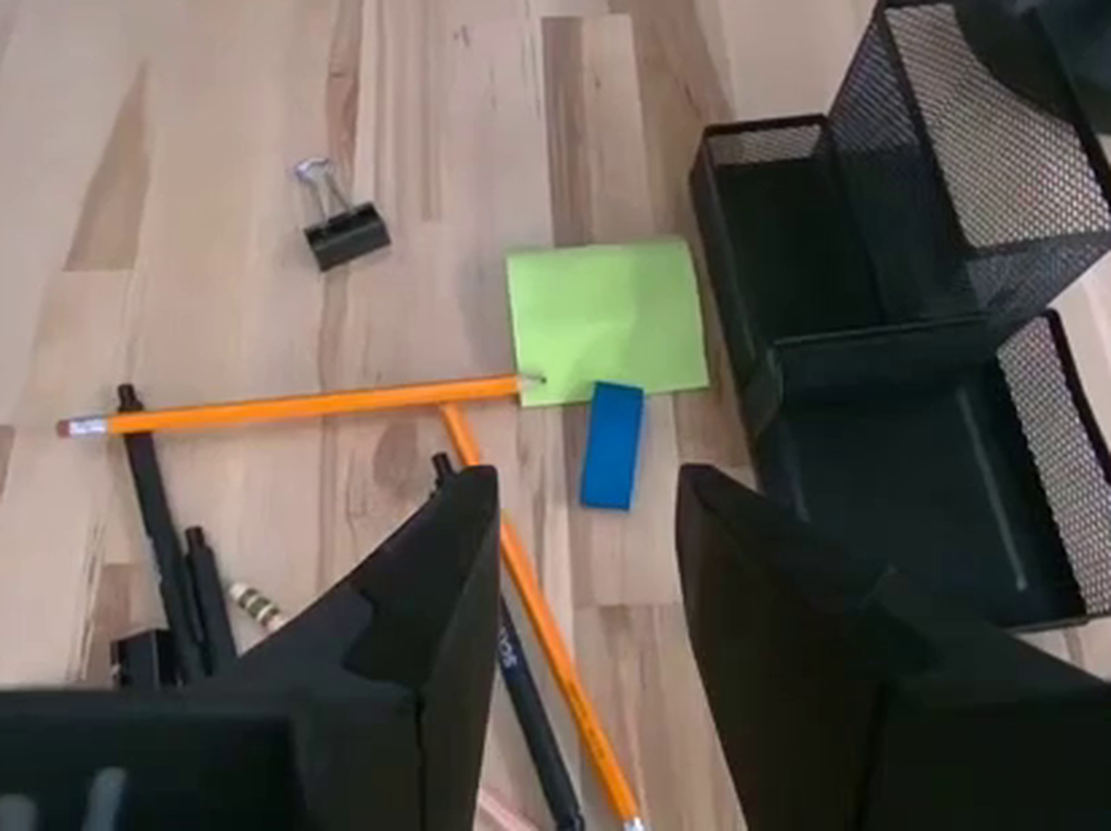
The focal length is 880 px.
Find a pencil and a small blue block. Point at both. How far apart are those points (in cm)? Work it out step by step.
Pencil: at (533, 611), depth: about 31.3 cm
Small blue block: at (617, 402), depth: about 34.1 cm
Gap across the image: about 8.1 cm
Depth gap = 34.1 - 31.3 = 2.8 cm
Total distance = sqrt(gap across the image^2 + depth gap^2) = sqrt(8.1^2 + 2.8^2) = 8.6 cm
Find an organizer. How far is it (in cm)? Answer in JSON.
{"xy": [915, 211], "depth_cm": 29.1}
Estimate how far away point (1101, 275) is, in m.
0.37
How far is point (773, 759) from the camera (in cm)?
7.6
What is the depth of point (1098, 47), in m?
0.38
